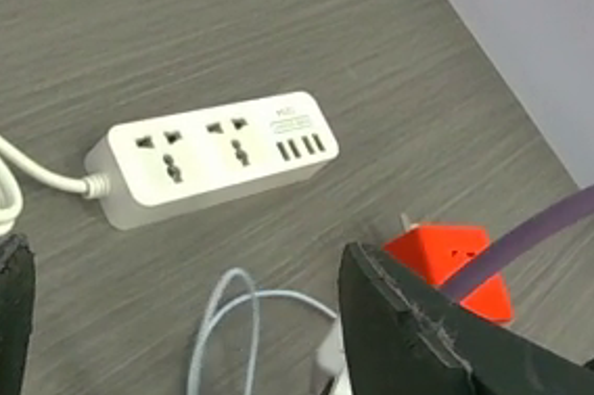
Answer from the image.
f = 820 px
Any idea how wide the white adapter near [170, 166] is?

5.4 cm

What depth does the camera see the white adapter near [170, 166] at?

44.5 cm

